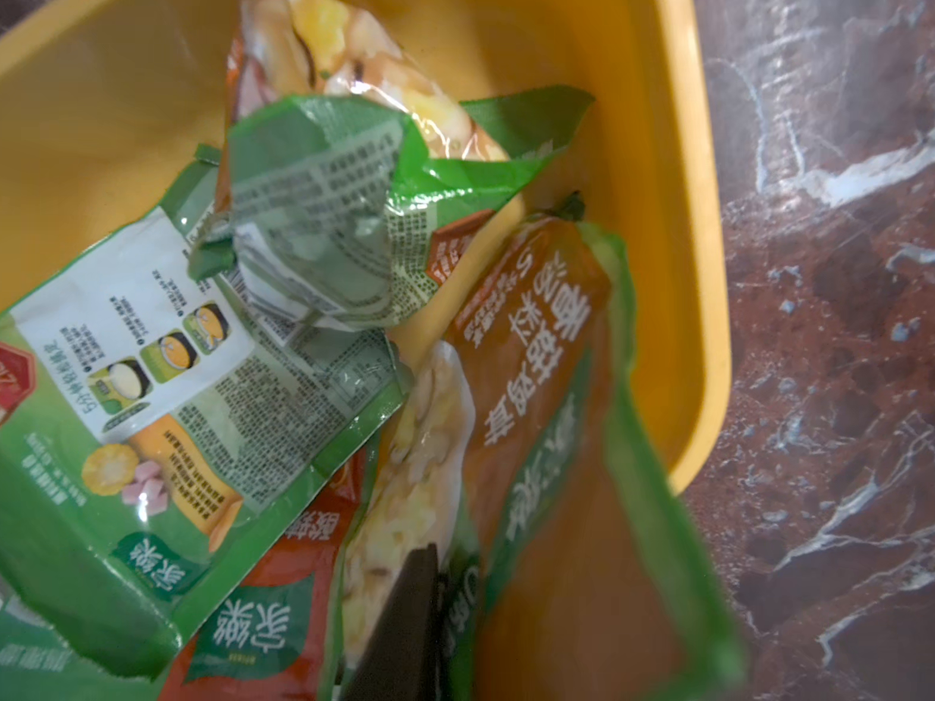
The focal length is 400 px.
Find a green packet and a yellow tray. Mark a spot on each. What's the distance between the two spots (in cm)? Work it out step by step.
Green packet: pixel (115, 434), depth ≈ 14.2 cm
Yellow tray: pixel (52, 139), depth ≈ 13.0 cm
Offset in the image plane ≈ 9.3 cm
Depth offset = 14.2 - 13.0 = 1.2 cm
Straight-line distance = √(offset in the image plane² + depth offset²) = √(9.3² + 1.2²) = 9.4 cm
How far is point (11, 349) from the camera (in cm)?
14.1
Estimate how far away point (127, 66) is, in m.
0.110
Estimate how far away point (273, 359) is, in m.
0.154
